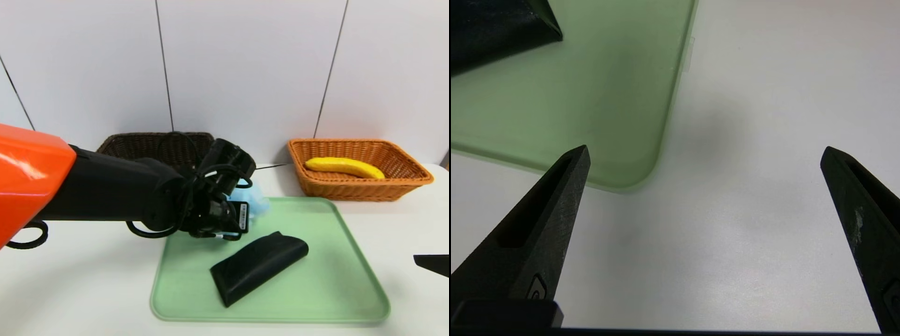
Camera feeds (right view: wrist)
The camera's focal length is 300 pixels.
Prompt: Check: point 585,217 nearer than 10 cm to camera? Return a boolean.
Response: false

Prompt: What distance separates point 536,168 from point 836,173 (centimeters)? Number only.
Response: 23.5

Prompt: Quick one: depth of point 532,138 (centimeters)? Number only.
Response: 26.1

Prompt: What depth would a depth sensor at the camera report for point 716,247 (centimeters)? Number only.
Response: 25.1

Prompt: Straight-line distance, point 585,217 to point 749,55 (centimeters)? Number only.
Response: 19.5

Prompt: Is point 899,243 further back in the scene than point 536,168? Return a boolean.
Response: false

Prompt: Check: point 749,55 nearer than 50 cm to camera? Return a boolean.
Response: true

